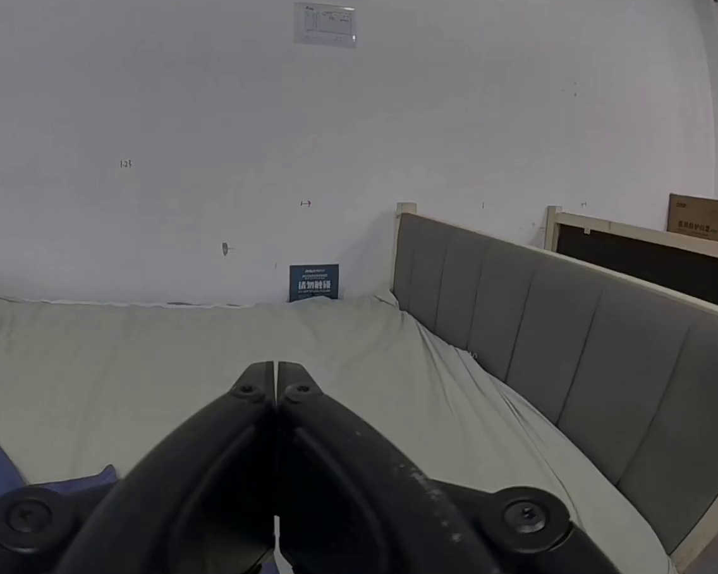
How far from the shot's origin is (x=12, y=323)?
68.7 cm

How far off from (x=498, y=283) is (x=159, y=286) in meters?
1.035

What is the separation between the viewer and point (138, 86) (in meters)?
0.867

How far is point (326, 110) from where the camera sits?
43.69 inches

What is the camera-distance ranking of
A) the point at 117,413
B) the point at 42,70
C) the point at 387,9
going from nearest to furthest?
the point at 117,413, the point at 42,70, the point at 387,9

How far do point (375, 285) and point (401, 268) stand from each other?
0.197 m

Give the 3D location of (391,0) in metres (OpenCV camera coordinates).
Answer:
(0.179, -1.045, 1.052)

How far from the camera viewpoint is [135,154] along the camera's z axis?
0.939 m

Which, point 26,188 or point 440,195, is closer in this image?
point 26,188

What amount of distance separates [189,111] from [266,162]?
31.0 centimetres

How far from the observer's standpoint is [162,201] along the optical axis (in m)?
1.019

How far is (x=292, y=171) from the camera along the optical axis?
1138 mm

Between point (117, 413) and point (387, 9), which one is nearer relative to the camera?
point (117, 413)

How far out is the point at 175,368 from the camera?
718 millimetres

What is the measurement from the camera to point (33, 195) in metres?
0.845

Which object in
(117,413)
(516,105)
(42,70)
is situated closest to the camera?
(117,413)

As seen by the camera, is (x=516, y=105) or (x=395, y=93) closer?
(x=395, y=93)

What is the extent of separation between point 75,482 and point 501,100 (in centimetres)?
175.9

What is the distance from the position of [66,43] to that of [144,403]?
118.1 cm

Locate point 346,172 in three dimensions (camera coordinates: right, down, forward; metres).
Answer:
(-0.036, -0.392, 1.202)

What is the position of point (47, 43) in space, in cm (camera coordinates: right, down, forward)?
(-104.0, -79.1, 68.1)

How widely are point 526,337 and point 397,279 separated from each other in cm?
62.4

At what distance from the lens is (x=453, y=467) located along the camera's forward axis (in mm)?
532
